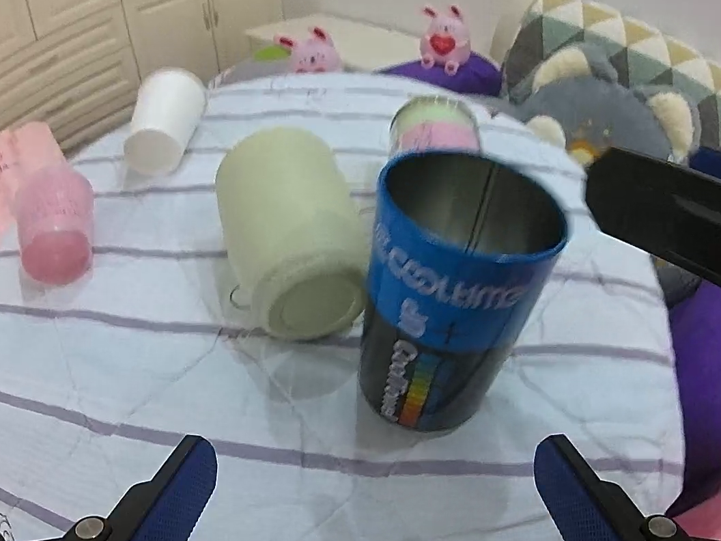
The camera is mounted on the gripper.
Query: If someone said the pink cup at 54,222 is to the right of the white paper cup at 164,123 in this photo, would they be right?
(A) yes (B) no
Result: (B)
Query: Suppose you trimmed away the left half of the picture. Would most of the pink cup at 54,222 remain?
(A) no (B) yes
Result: (A)
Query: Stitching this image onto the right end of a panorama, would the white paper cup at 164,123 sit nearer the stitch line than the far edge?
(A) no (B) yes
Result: (B)
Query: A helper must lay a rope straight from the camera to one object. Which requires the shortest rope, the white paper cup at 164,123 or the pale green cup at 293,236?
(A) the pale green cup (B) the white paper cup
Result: (A)
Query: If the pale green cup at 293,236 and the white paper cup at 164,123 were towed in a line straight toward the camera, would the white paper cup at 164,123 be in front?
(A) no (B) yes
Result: (A)
